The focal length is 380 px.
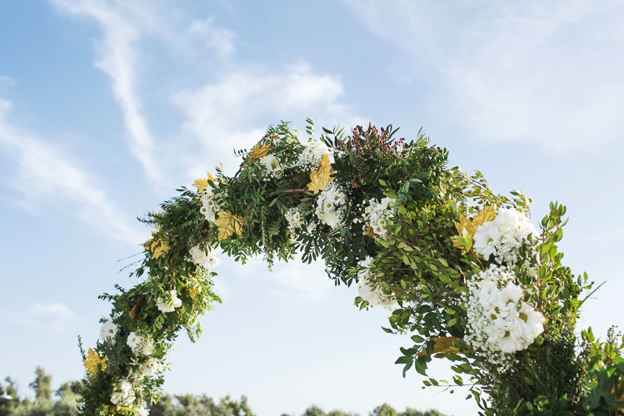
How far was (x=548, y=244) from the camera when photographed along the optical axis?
63.0 inches

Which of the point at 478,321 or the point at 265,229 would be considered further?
the point at 265,229

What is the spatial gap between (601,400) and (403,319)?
0.81 m

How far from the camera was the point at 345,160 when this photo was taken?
244 cm

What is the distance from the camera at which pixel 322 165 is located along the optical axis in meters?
2.53

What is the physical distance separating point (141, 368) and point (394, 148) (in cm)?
338

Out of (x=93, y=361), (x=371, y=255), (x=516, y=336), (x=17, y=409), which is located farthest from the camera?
(x=17, y=409)

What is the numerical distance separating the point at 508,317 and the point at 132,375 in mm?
3748

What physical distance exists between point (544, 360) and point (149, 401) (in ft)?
13.4

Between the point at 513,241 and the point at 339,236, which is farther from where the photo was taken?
the point at 339,236

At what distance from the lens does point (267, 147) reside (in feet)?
9.65

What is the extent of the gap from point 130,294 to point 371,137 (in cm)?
297

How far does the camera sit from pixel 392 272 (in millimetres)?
2022

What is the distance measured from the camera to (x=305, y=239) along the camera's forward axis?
255 centimetres

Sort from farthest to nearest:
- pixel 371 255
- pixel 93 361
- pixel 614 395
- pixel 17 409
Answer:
pixel 17 409
pixel 93 361
pixel 371 255
pixel 614 395

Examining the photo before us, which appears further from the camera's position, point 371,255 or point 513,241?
point 371,255

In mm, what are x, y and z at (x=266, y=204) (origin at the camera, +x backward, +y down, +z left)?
(-2777, -28, 334)

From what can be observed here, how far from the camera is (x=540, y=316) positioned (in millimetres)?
1471

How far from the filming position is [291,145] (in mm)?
2861

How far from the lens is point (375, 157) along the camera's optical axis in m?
2.30

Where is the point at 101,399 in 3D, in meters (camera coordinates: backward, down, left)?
(-3.77, 1.90, 2.08)

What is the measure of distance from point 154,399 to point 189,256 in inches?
62.8

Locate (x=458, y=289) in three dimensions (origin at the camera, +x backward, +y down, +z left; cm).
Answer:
(-166, 35, -64)
